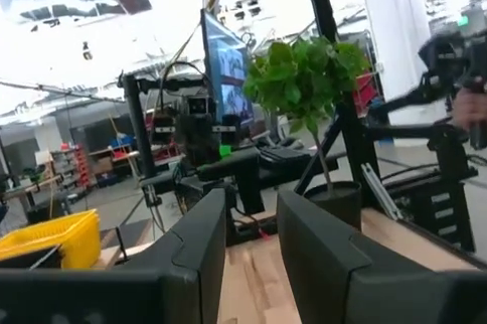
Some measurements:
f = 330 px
[request] Is the TCP nearer the black basket at (43, 259) or the yellow basket at (70, 231)?
[reply] The black basket.
